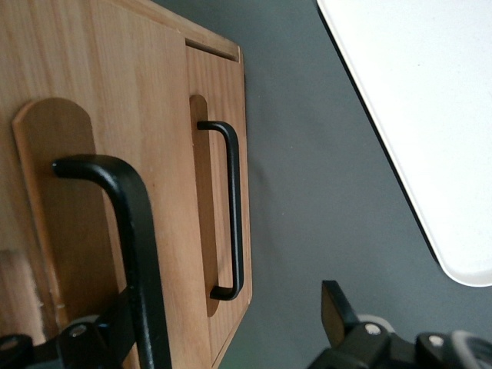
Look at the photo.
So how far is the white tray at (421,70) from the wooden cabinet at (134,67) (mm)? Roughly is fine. Roughly 277 millimeters.
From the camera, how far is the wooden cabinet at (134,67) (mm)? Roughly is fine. Roughly 164 millimeters.
